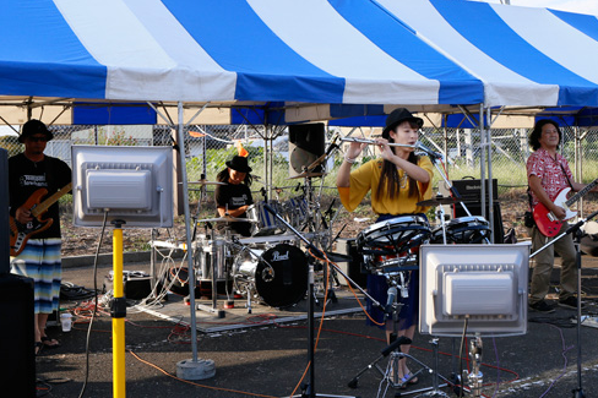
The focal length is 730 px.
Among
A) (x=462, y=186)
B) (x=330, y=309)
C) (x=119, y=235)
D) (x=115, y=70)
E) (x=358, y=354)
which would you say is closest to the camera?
(x=119, y=235)

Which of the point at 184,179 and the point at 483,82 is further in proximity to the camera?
the point at 483,82

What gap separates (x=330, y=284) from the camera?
29.6 ft

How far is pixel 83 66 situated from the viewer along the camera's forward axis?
4980 millimetres

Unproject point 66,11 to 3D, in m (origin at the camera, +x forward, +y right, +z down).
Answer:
(5.81, -1.83, -1.48)

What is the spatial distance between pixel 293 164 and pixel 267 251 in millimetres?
2215

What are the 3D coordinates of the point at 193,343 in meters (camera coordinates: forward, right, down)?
(5.34, -0.77, 1.06)

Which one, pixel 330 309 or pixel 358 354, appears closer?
pixel 358 354

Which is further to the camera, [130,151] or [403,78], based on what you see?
[403,78]

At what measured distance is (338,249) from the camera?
30.5 ft

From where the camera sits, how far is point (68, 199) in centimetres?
1316

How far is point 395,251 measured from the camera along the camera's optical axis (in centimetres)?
451

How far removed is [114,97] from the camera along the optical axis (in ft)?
16.7

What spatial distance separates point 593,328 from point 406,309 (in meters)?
3.06

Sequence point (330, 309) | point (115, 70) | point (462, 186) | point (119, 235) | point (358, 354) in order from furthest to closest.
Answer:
point (462, 186), point (330, 309), point (358, 354), point (115, 70), point (119, 235)

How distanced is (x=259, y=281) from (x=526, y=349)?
8.99 feet

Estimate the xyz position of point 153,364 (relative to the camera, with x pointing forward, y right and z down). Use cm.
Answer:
(585, -116, 132)

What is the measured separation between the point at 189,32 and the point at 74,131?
8.21 m

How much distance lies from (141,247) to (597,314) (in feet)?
25.3

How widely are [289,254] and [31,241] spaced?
2.65m

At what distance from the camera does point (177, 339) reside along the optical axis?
668 cm

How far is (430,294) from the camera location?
2883mm

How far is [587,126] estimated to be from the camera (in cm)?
1239
